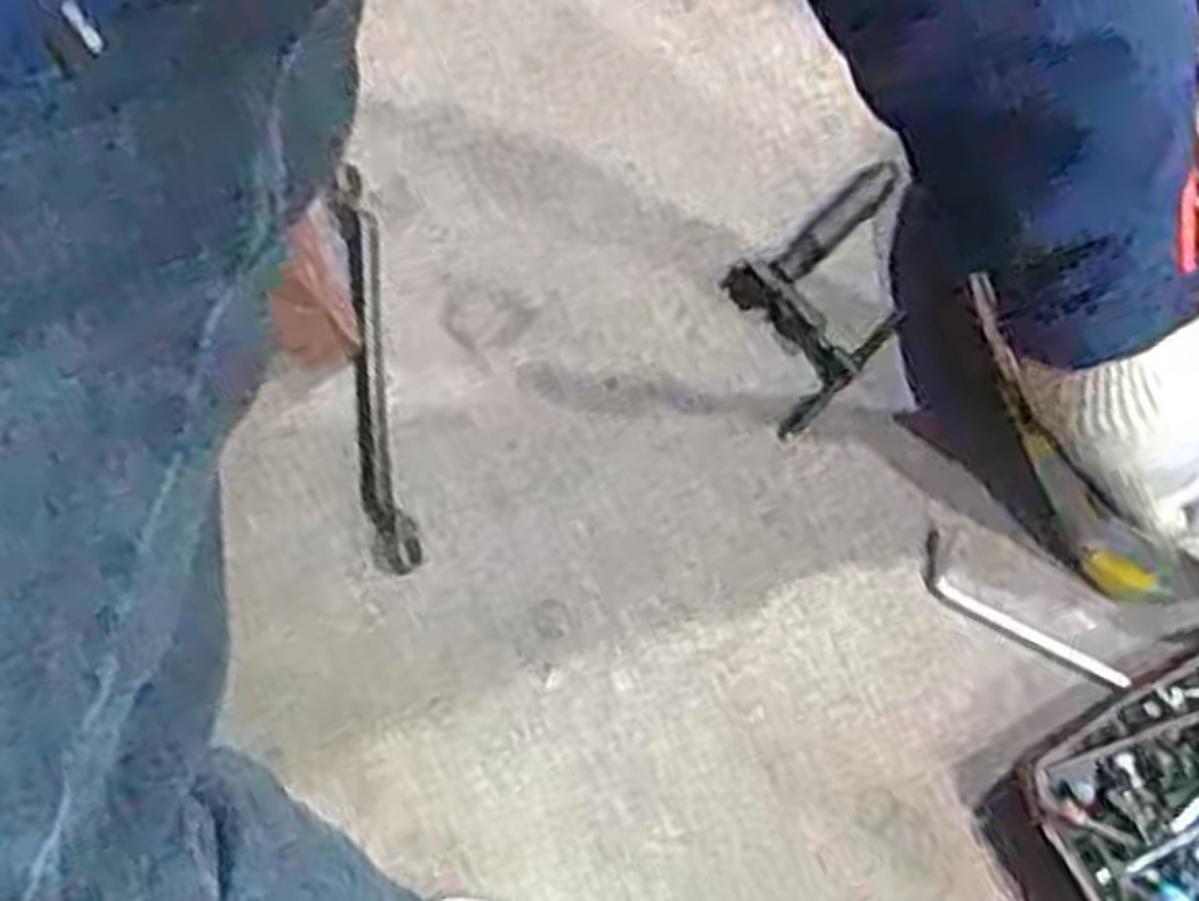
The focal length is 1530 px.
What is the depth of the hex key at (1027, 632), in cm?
76.0
